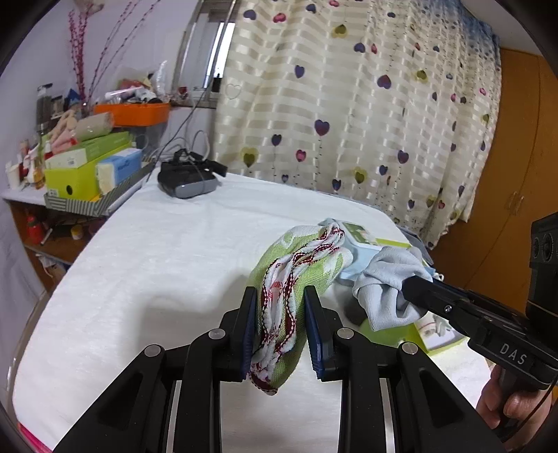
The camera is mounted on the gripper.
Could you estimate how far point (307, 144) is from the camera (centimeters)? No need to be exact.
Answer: about 77 cm
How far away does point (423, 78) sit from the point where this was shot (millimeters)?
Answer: about 589 mm
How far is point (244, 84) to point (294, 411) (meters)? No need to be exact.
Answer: about 0.76 m
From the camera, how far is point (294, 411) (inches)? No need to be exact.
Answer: about 7 in
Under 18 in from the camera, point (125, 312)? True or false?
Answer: true
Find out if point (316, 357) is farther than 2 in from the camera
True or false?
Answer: true
